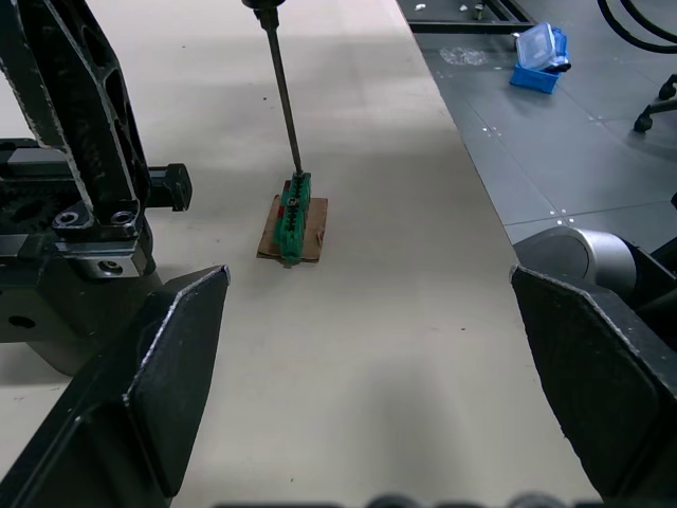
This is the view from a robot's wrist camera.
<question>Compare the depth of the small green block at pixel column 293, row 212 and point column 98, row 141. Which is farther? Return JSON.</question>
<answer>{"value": "small green block at pixel column 293, row 212"}</answer>
